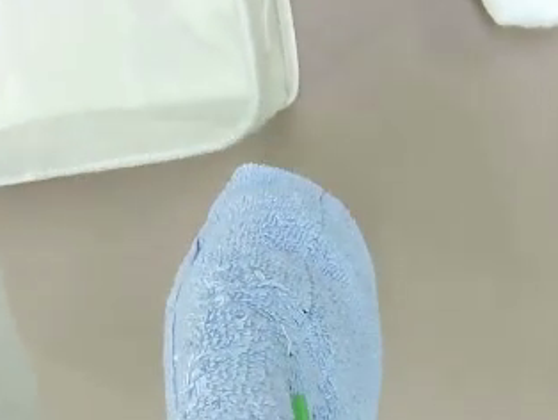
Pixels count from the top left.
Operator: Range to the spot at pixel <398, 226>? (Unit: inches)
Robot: 19.3 inches
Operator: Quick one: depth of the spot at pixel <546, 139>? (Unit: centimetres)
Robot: 45.2 centimetres
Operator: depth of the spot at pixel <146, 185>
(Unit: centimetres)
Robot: 51.3 centimetres
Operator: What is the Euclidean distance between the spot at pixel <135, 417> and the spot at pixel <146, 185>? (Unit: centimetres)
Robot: 23.5 centimetres
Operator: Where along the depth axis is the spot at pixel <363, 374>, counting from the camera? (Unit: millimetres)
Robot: 186 millimetres
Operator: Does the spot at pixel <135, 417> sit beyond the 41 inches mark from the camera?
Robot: No
